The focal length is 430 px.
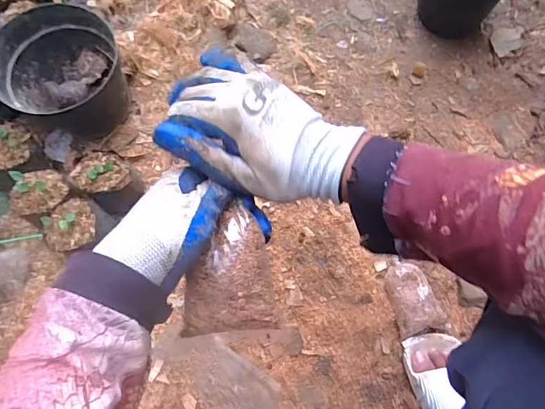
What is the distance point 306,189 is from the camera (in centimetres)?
33.9

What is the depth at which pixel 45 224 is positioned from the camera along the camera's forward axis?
0.734 m

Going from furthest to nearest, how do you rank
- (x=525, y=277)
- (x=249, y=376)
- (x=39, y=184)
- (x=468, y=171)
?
1. (x=39, y=184)
2. (x=249, y=376)
3. (x=468, y=171)
4. (x=525, y=277)

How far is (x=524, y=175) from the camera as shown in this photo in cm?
26.5

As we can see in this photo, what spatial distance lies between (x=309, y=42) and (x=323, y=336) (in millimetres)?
636

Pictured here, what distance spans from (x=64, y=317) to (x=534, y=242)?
282 millimetres

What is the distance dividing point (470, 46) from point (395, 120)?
28.0 centimetres

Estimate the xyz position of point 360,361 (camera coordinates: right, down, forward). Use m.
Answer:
(0.148, 0.259, 0.683)

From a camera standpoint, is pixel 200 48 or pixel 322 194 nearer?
pixel 322 194

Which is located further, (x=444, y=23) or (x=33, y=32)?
(x=444, y=23)

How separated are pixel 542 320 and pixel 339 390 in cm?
46.0

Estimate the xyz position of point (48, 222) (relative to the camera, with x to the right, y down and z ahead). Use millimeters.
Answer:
(-348, 32, 735)

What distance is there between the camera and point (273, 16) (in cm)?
99.5

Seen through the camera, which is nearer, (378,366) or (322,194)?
(322,194)

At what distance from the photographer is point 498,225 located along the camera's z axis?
261 mm

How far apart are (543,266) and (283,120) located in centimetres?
20.3

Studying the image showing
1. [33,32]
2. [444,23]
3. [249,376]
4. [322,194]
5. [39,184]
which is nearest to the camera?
[322,194]

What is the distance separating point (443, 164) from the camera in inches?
11.50

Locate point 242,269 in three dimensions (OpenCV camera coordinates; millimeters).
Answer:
(-21, 52, 339)

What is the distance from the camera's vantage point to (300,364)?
0.675 m

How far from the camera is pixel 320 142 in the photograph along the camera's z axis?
1.110ft

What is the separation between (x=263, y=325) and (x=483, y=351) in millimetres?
184

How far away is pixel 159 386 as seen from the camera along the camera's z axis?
684mm
